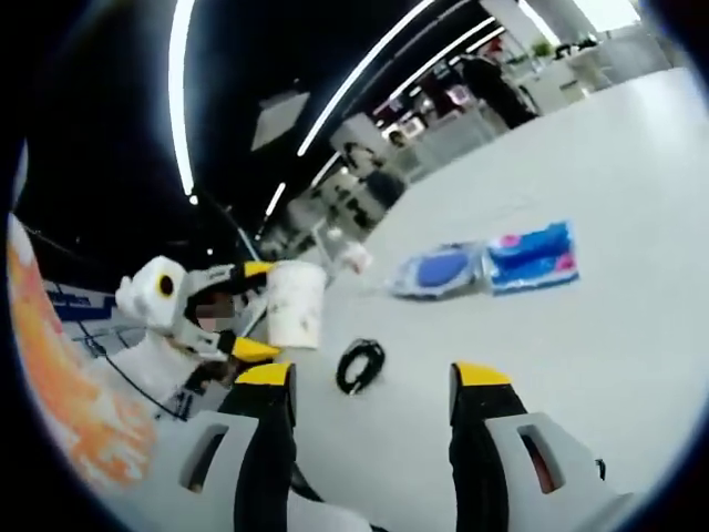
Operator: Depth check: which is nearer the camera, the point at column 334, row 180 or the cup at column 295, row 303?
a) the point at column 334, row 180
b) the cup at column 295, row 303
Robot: b
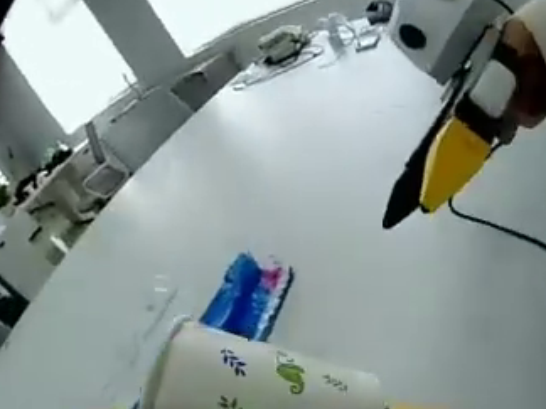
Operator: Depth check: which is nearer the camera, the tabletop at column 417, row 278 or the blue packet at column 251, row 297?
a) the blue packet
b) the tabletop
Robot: b
